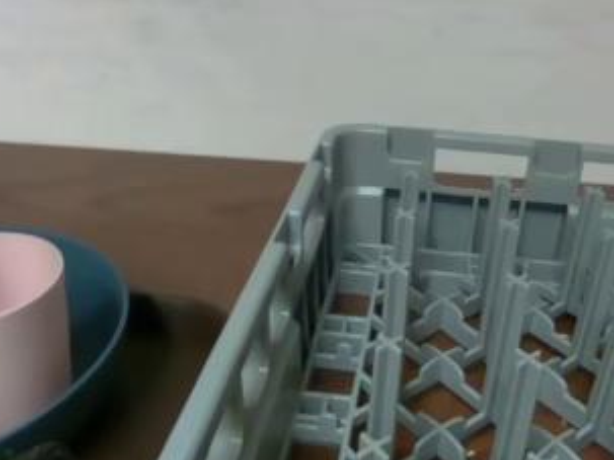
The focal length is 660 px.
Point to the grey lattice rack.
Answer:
(554,361)

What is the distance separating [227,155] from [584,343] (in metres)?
0.38

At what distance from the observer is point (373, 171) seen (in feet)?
1.36

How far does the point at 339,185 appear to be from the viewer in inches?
16.00

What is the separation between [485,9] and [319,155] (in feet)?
0.80

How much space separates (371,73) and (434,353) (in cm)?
30.1

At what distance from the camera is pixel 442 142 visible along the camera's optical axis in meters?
0.41

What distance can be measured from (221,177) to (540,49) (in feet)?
0.96

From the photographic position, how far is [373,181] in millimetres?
416

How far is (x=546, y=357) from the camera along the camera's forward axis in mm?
363

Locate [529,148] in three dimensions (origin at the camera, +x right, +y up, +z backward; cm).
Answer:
(13.7, 5.0, -39.3)

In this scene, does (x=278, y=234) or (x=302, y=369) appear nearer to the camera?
(x=278, y=234)

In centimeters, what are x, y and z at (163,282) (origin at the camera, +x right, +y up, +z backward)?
(-9.2, -3.5, -44.3)

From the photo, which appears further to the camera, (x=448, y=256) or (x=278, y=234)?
(x=448, y=256)

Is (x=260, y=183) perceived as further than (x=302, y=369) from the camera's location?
Yes

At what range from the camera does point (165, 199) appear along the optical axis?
21.86 inches

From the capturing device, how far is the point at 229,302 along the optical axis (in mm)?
424

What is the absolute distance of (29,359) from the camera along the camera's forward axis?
27.8 cm
